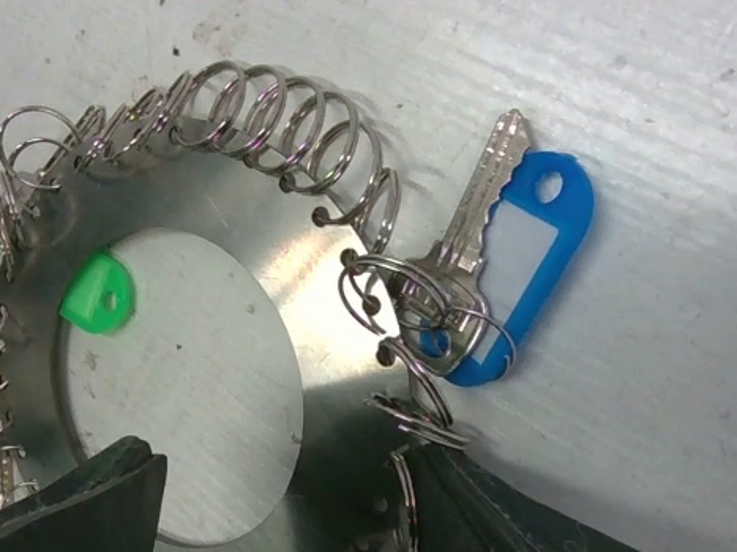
Prompt: Is it untrue that the blue tag seen at (537, 227) is not right of the green tag seen at (100, 294)?
Response: yes

Prompt: Switching sharp focus from the blue tag seen at (537, 227) to the green tag seen at (100, 294), should the focus distance move farther or nearer?
Response: farther

Prompt: To get the blue tag seen at (537, 227) sharp after focusing on the green tag seen at (100, 294), would the focus have to move closer in?
Response: yes

Prompt: Which way, right or left, would the green tag seen at (100, 294) travel in the picture if someone kicked it straight away from the blue tag seen at (537, 227)?
Response: left

